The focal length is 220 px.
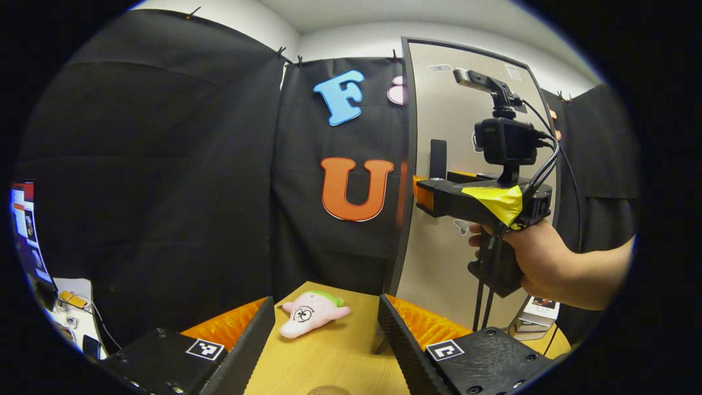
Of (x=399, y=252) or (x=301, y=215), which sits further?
(x=301, y=215)

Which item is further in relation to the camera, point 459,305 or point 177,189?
point 177,189

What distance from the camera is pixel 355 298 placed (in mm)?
740

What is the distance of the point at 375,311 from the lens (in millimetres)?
650

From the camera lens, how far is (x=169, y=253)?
1.688 ft

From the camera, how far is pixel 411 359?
7.1 cm

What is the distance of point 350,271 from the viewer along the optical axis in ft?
2.797

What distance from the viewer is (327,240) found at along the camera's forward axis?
34.44 inches

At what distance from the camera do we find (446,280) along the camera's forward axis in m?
0.364

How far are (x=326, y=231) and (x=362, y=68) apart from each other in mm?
926

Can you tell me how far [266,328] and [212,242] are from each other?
0.738 metres

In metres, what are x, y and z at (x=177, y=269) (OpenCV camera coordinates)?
(-0.631, 0.295, 0.533)

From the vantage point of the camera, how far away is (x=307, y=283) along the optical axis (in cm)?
84.9

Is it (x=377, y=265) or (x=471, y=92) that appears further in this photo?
(x=377, y=265)

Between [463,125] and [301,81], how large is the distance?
0.898 meters

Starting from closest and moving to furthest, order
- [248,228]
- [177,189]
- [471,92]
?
[471,92]
[177,189]
[248,228]

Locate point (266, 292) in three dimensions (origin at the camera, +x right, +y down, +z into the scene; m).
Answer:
(-0.403, 0.527, 0.871)

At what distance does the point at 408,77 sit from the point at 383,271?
775mm

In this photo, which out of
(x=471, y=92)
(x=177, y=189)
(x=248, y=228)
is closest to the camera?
(x=471, y=92)

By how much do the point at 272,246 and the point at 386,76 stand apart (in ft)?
3.566

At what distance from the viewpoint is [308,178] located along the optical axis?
35.42 inches

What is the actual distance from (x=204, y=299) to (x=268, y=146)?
0.801 metres

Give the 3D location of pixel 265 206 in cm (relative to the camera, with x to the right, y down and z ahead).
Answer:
(-37.4, 4.2, 87.0)
